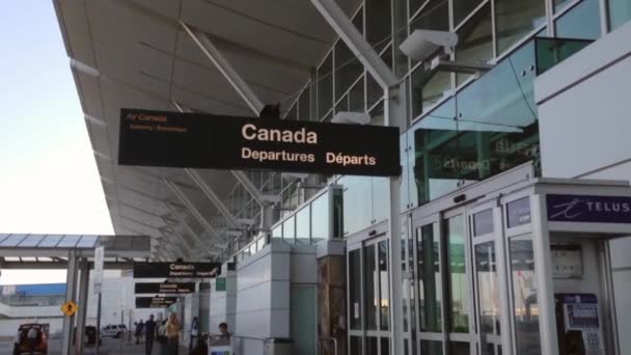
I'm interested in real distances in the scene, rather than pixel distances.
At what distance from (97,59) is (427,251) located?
17.3 m

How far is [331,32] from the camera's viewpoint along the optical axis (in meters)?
18.7

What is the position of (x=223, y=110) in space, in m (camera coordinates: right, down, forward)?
(-3.06, -2.23, 24.97)

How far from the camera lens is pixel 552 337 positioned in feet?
19.9

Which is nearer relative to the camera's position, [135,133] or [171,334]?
[135,133]

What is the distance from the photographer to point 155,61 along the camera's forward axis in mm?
23141

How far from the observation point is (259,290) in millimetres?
19172

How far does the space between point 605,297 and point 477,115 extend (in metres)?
3.67

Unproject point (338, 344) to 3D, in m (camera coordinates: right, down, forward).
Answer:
(0.49, 3.50, 15.74)

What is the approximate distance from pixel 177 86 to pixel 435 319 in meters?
16.1

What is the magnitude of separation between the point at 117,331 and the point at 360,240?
6900 centimetres

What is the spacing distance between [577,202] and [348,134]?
3.82 m

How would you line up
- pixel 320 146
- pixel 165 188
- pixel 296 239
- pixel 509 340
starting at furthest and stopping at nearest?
pixel 165 188, pixel 296 239, pixel 320 146, pixel 509 340

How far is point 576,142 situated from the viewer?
752 centimetres

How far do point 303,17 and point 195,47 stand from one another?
4.43 metres

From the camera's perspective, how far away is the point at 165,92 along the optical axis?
25625mm

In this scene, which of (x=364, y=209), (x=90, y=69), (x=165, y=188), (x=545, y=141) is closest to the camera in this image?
(x=545, y=141)

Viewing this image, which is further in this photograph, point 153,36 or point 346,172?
point 153,36

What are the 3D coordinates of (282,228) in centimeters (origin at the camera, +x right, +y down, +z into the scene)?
(-108, 170, 2481)

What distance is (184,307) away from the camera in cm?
5122

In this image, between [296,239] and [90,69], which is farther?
[90,69]

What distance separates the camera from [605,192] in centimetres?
642

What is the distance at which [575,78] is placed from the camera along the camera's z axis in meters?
7.55
